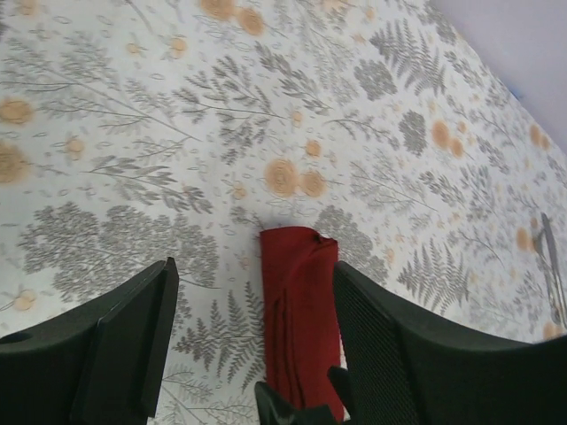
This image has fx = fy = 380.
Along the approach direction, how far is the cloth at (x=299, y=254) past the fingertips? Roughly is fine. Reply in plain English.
Still 5 inches.
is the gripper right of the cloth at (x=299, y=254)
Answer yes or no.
no
